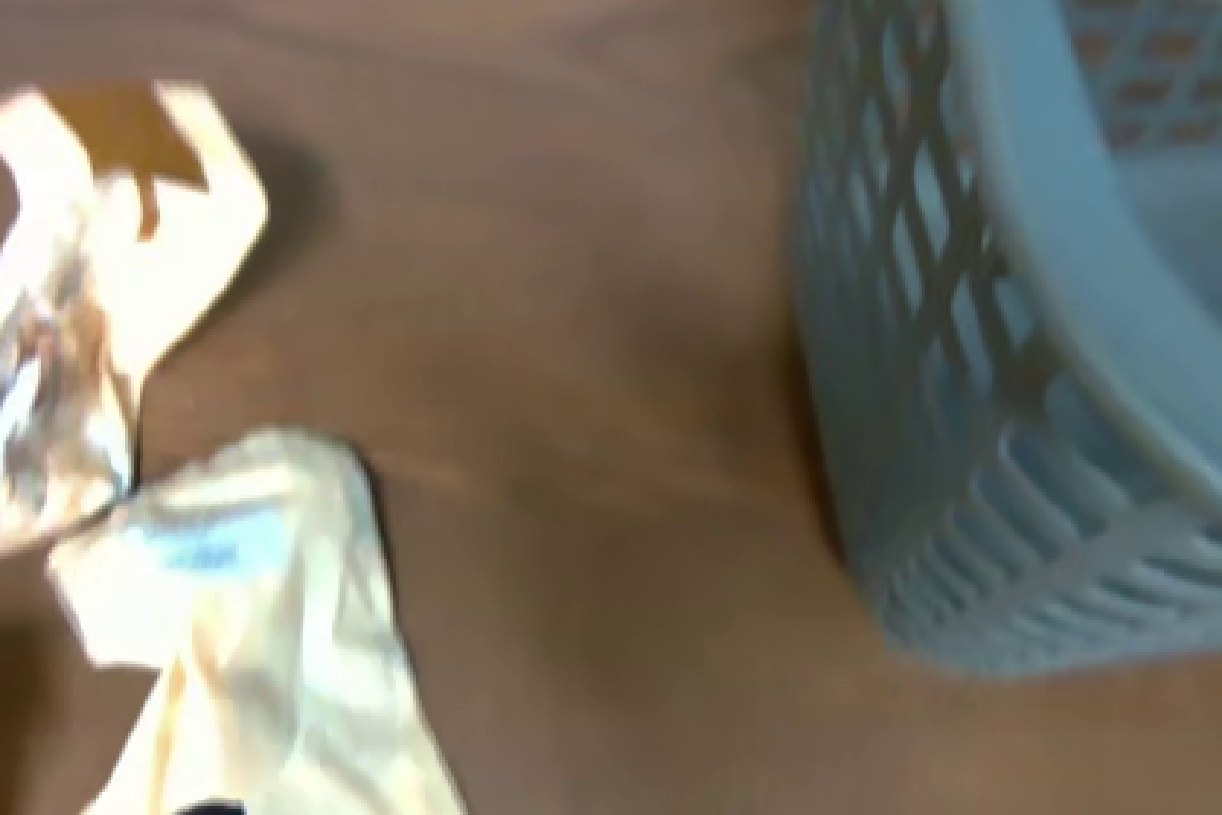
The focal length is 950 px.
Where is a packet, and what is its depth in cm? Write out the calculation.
Location: (138, 219)
Endpoints: (31, 542), (127, 86)
Span in pixels = sqrt((127 - 31)^2 + (542 - 86)^2) = 466 px
Physical span ≈ 17.2 cm
Depth = focal length * physical span / span in pixels = 950 * 17.2 / 466 = 35.1 cm
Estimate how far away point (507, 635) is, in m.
0.376
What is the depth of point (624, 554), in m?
0.392
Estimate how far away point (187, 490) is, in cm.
34.5
